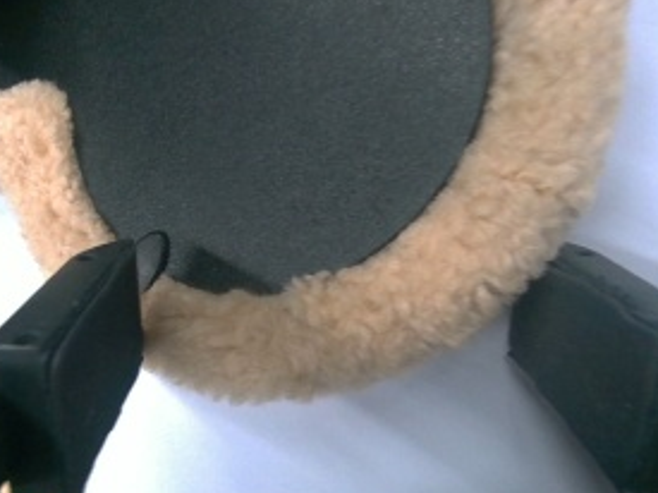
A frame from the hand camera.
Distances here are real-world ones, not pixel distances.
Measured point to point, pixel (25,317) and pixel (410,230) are 6cm apart.
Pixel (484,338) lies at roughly 11cm from the camera.
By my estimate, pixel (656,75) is 11cm from the camera.
